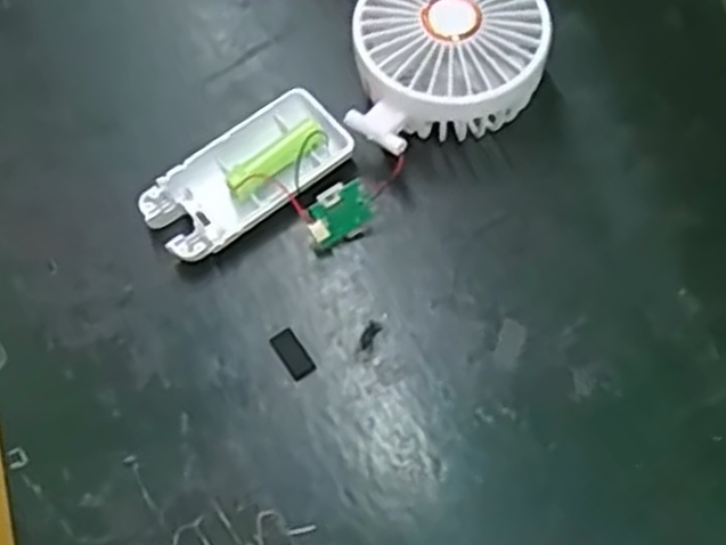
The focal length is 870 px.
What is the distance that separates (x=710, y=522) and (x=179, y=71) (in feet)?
1.032

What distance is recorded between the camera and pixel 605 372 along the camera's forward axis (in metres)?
0.358

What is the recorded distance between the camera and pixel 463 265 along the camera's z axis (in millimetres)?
383

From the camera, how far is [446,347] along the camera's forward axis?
36.9 centimetres

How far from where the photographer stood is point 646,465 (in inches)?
13.32

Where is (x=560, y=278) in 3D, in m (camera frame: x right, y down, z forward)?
(0.087, 0.003, 0.381)

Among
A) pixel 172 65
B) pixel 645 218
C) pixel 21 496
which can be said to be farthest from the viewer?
pixel 172 65

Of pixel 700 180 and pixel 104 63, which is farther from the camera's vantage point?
pixel 104 63

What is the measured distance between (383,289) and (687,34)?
0.204m

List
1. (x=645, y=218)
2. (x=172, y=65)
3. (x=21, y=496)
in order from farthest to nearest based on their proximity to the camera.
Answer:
1. (x=172, y=65)
2. (x=645, y=218)
3. (x=21, y=496)

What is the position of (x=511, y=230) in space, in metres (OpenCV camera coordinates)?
(0.067, -0.019, 0.392)

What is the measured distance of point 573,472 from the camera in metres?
0.340

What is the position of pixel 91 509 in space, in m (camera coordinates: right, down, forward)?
(-0.106, 0.093, 0.347)

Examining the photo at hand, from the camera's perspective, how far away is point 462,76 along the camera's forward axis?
1.248ft

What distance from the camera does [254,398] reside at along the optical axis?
36.1 cm

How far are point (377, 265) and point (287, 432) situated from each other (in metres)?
0.085

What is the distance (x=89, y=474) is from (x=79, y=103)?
0.188 m

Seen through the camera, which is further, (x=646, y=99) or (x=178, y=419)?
(x=646, y=99)

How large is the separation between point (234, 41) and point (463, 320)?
0.617ft

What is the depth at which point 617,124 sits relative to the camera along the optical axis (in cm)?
40.9

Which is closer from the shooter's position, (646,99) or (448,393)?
(448,393)

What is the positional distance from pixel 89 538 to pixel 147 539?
0.075 feet

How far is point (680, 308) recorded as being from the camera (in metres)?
0.367
